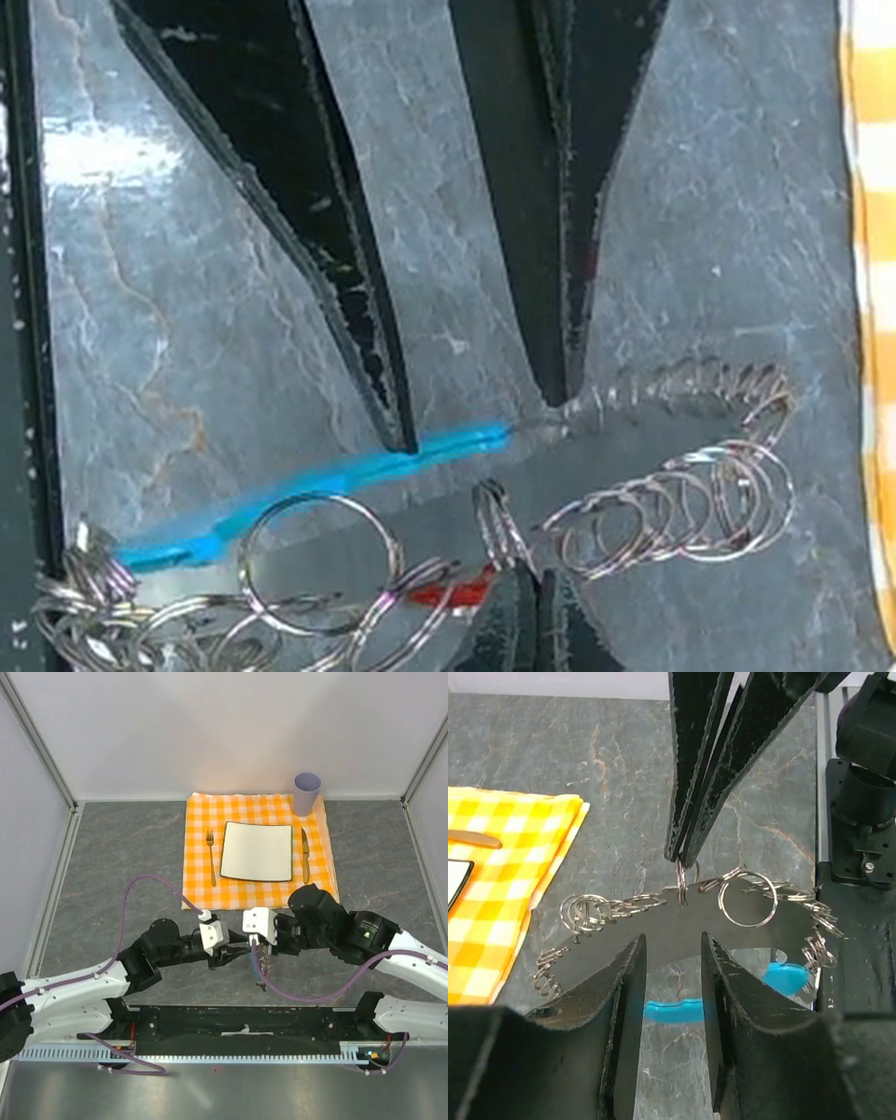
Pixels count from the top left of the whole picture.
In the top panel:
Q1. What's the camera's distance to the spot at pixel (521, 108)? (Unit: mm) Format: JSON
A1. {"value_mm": 142}

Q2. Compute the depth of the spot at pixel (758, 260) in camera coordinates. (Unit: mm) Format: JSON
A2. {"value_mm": 366}

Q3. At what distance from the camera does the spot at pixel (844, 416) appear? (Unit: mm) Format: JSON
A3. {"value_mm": 367}

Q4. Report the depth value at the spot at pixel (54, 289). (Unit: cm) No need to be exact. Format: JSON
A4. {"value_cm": 33}

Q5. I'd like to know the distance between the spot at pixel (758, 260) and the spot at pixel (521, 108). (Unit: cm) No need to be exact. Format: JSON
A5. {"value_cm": 25}

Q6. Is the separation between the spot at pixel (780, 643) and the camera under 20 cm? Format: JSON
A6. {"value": false}

